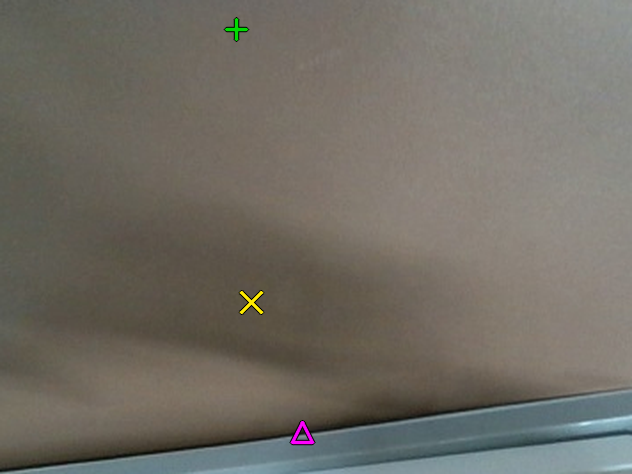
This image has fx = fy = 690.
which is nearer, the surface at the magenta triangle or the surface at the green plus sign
surface at the green plus sign
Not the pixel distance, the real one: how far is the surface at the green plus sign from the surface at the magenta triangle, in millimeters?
131
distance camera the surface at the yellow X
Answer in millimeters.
195
